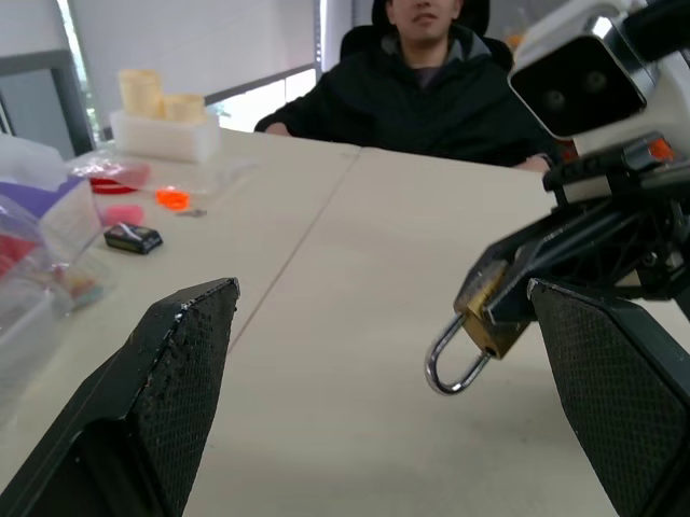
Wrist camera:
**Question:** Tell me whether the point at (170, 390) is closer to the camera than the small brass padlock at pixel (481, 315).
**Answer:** Yes

